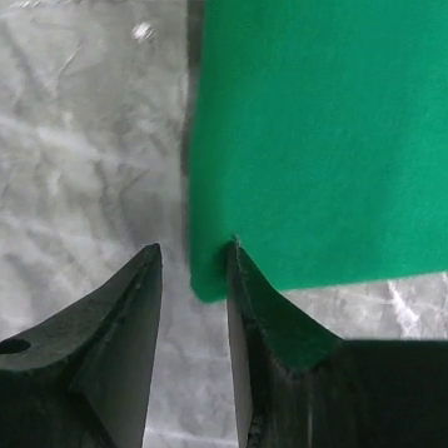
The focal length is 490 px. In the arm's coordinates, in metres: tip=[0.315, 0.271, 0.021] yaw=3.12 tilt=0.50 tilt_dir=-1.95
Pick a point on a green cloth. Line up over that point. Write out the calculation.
Green cloth: at (398, 114)
Where the gripper would land: (188, 244)
Gap right in the picture: about 0.063 m
Gap up in the picture: about 0.040 m
Picture right, in the arm's axes = (cos(yaw), sin(yaw)) = (cos(3.12), sin(3.12)) = (-1.000, 0.022)
Picture up, in the arm's axes = (-sin(yaw), cos(yaw)) = (-0.022, -1.000)
Move = gap right * picture right + gap up * picture up = 0.063 * (-1.000, 0.022) + 0.040 * (-0.022, -1.000) = (-0.064, -0.039) m
Target = tip + move = (0.315, 0.271) + (-0.064, -0.039) = (0.251, 0.232) m
Distance to move = sqrt((-0.064)^2 + (-0.039)^2) = 0.075 m
Lined up already (within 0.02 m)? 0.075 >= 0.02, so no
